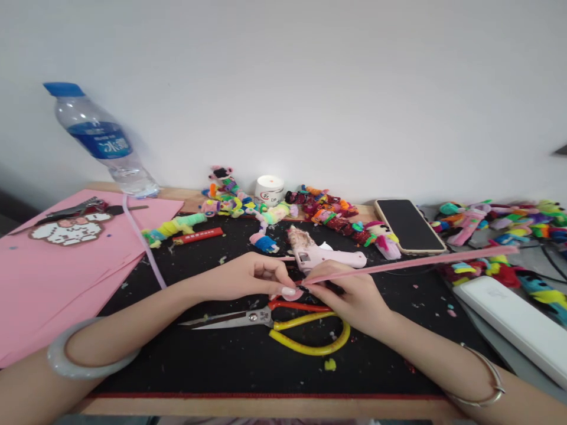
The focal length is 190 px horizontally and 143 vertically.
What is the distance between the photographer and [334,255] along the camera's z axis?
29.5 cm

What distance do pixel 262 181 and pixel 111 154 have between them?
23.2 cm

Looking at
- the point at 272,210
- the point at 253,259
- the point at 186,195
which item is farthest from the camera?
the point at 186,195

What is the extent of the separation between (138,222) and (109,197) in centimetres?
10.7

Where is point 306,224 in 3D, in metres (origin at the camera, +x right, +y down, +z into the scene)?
(0.046, 0.032, 0.370)

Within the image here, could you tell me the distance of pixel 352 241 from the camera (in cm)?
35.0

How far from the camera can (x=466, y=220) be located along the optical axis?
1.162 ft

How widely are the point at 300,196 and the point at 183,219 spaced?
209 millimetres

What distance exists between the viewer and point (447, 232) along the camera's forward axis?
1.275 feet

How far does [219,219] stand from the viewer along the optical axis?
1.162 feet

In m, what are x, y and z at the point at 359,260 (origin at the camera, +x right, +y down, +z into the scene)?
(0.120, 0.101, 0.293)

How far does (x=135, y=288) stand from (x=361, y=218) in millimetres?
424

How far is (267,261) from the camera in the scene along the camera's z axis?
0.763 ft

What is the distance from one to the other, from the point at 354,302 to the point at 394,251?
166mm

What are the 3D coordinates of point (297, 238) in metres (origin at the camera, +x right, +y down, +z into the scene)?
(0.024, 0.058, 0.308)

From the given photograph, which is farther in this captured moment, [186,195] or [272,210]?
[186,195]

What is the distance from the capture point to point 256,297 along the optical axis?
0.25 meters

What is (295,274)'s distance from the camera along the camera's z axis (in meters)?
0.29

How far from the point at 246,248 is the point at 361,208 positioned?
0.942 feet

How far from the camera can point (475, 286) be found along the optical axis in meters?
0.28

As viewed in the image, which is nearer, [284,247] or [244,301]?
[244,301]

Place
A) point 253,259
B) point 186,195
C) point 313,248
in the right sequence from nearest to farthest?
1. point 253,259
2. point 313,248
3. point 186,195

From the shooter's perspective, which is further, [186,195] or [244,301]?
[186,195]
